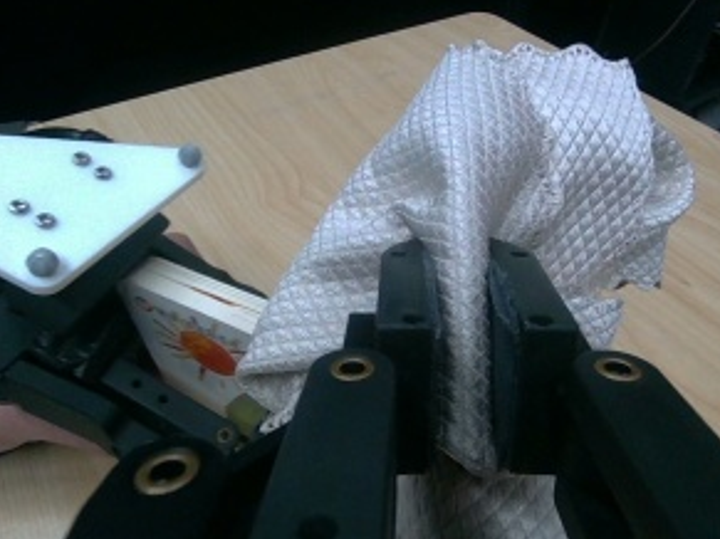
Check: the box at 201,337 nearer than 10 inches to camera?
Yes.
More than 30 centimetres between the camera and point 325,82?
Yes.
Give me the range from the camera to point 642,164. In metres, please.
0.113
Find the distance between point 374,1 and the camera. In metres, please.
1.051
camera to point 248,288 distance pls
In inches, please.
6.8
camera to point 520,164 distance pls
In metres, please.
0.108
